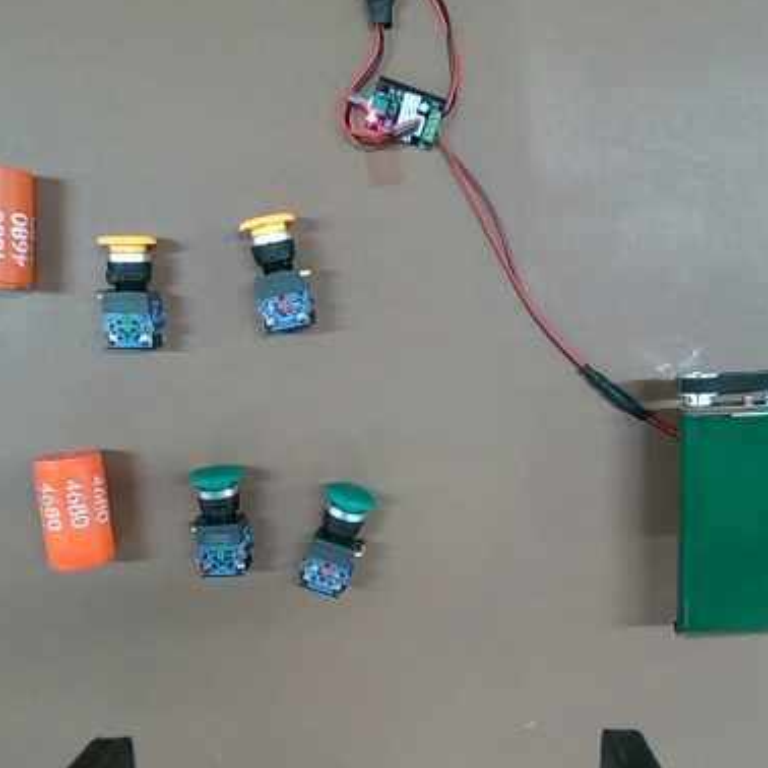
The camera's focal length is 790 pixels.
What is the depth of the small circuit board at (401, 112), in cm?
54.1
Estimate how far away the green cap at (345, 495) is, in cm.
60.0
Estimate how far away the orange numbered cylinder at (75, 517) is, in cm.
56.2
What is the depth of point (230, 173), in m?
0.55
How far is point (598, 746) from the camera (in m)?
0.63
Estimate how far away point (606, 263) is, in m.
0.56
